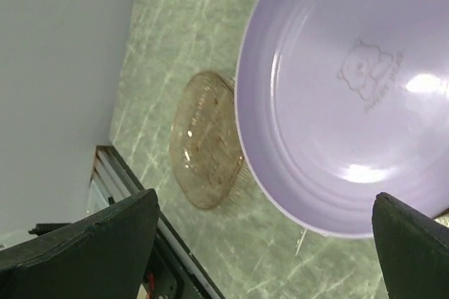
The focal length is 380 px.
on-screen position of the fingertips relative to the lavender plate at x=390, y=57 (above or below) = below
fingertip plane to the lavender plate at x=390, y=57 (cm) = 10.3
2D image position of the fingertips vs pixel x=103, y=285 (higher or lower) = higher
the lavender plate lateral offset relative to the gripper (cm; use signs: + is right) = 7.2
